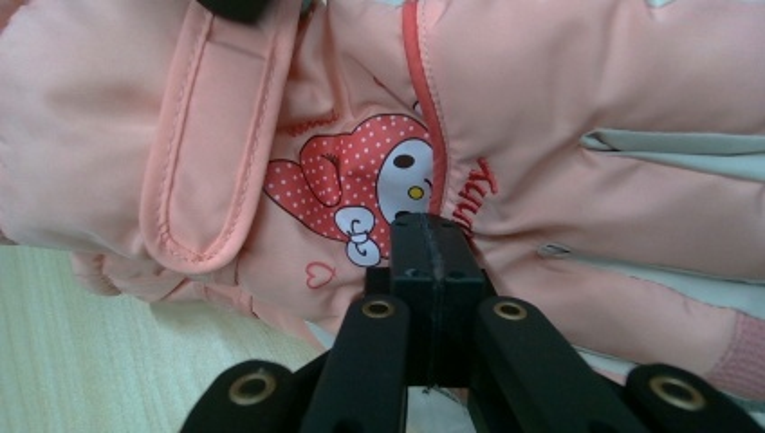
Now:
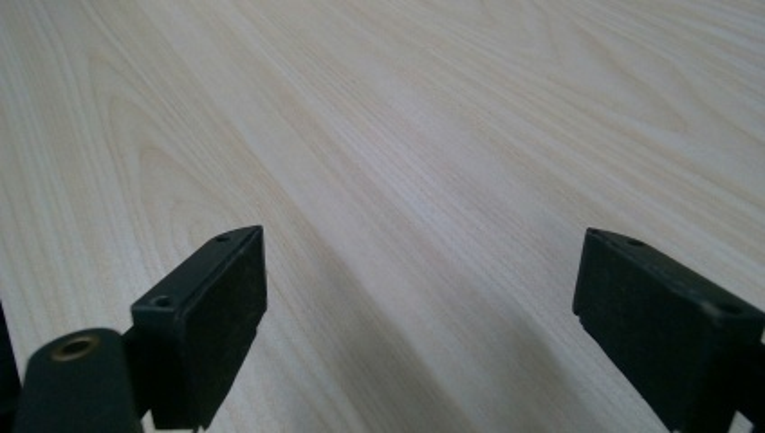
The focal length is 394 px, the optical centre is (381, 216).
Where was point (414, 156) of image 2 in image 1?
hidden
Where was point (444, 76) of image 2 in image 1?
hidden
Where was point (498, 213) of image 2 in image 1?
hidden
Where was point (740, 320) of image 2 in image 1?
on the gripper
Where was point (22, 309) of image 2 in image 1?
out of view
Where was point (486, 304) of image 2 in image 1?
out of view
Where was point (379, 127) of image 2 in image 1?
hidden
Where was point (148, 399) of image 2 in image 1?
on the gripper
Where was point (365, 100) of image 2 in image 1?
hidden
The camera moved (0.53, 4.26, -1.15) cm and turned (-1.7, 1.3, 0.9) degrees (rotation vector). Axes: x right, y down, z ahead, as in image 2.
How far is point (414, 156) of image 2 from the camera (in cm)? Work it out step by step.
Same point in image 1: hidden, so can't triangulate
Estimated depth ≈ 15.5 cm
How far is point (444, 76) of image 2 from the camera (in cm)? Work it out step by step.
Same point in image 1: hidden, so can't triangulate
Estimated depth ≈ 17.4 cm
